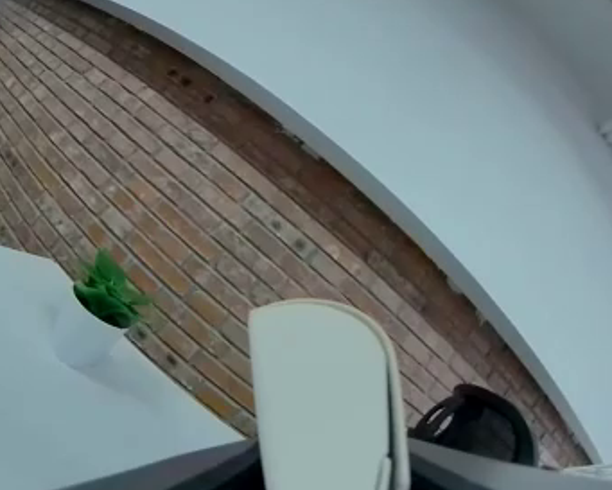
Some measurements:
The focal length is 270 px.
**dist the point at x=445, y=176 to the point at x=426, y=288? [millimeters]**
344 mm.

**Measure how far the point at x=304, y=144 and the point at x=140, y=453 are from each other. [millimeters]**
858 mm.

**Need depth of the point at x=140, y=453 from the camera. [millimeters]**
266 mm.

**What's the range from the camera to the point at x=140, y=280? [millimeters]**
696 mm.

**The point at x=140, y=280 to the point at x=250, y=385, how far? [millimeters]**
421 mm.

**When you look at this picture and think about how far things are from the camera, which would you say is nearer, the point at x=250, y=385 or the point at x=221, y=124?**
The point at x=250, y=385.

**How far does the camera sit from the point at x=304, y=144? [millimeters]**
856 mm.

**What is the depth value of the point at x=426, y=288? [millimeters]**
799 mm.

